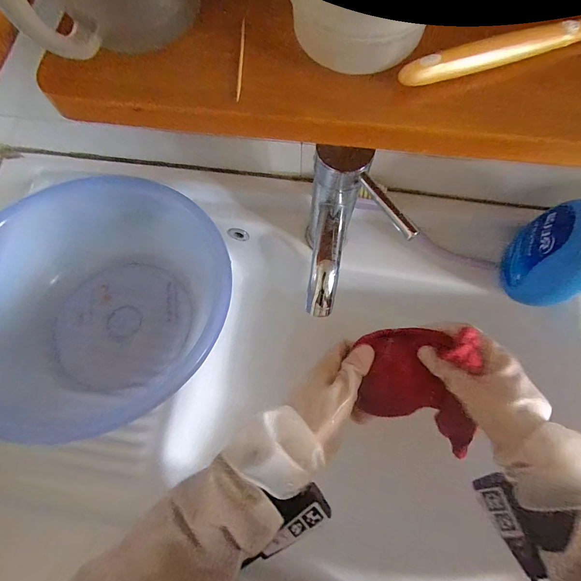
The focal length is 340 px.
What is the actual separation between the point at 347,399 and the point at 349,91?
0.805 feet

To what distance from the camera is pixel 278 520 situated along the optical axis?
275mm

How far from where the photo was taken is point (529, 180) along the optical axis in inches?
16.59

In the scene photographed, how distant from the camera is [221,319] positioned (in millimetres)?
382

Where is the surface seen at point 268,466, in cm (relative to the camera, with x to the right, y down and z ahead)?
(-1.8, 14.3, 27.6)

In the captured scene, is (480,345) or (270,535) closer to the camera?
(270,535)

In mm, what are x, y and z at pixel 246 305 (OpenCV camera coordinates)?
(-80, 27, 614)

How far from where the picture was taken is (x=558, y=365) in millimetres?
407

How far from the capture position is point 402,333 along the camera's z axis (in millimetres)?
347

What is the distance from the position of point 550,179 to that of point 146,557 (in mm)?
555

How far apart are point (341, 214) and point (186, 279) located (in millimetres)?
271

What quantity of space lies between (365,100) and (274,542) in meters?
0.349

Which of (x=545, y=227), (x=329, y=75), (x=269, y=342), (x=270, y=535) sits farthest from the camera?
(x=269, y=342)

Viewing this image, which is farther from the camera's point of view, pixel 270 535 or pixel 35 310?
pixel 35 310

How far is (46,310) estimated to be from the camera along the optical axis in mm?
460

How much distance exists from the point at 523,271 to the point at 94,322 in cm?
56.4

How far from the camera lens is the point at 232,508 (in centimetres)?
26.8

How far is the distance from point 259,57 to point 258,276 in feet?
1.453

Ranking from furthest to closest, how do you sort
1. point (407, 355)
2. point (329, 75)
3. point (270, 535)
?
point (407, 355) → point (270, 535) → point (329, 75)

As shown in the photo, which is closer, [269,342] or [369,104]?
[369,104]

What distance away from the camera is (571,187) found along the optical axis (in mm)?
394

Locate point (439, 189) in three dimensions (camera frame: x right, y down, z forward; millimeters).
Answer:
(210, -143, 480)

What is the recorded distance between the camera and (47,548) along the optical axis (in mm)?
514
